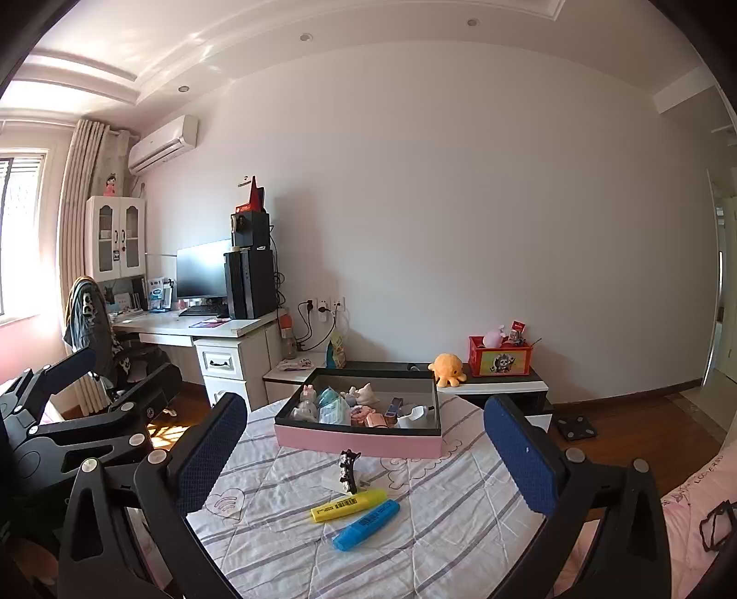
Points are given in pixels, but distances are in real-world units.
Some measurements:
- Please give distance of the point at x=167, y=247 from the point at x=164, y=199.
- ~43.1 centimeters
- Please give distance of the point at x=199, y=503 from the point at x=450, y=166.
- ~170.4 centimeters
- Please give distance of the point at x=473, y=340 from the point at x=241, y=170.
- ~184.2 centimeters
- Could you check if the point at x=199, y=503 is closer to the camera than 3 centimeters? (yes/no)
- no
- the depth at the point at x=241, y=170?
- About 162.6 centimeters from the camera.
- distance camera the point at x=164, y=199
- 180.0 centimeters.
